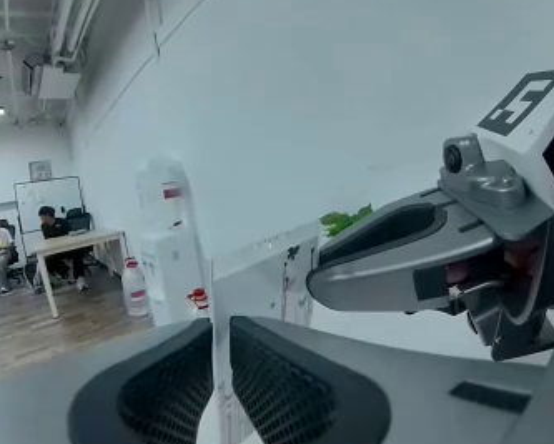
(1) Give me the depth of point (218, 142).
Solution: About 120.3 centimetres
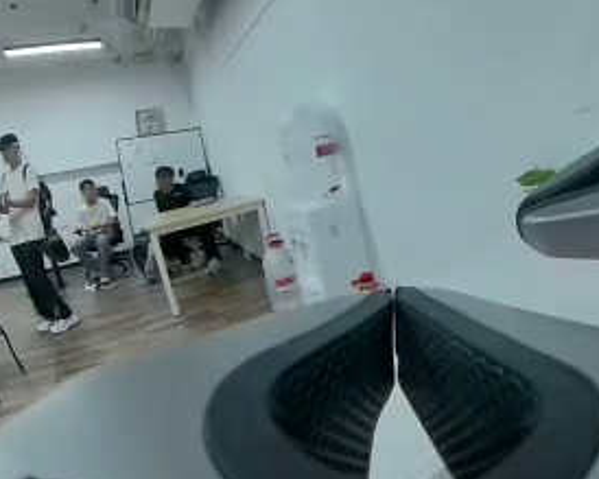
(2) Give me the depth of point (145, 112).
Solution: About 425.2 centimetres
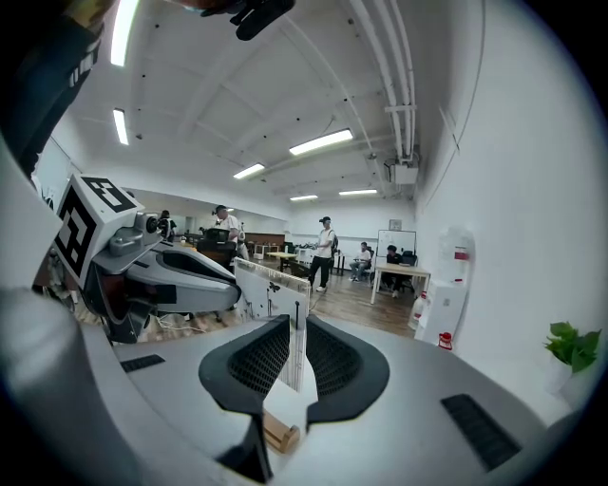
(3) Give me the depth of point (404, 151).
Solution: About 188.3 centimetres
